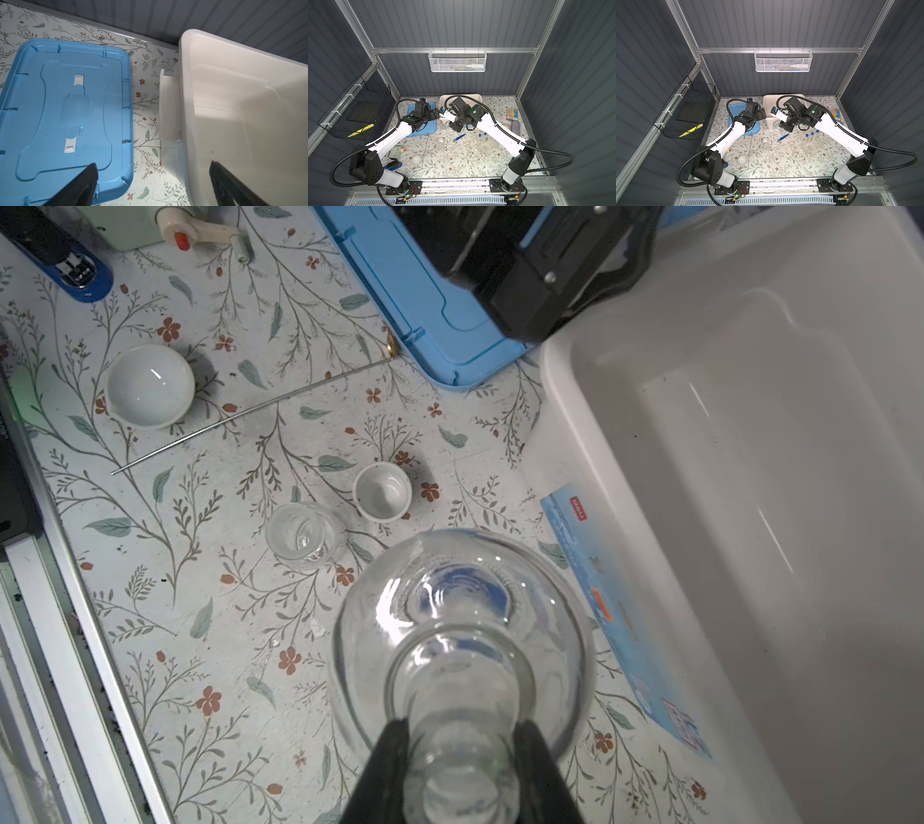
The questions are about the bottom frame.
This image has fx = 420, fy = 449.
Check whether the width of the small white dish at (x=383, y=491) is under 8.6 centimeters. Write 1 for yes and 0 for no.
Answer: 1
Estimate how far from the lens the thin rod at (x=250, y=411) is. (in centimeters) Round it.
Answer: Estimated at 35 centimeters.
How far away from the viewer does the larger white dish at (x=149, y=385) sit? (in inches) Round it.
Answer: Estimated at 13 inches.
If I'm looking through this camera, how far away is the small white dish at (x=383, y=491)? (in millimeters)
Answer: Somewhere near 350 millimeters.
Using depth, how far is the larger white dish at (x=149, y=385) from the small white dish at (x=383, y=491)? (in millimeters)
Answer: Estimated: 200 millimeters.
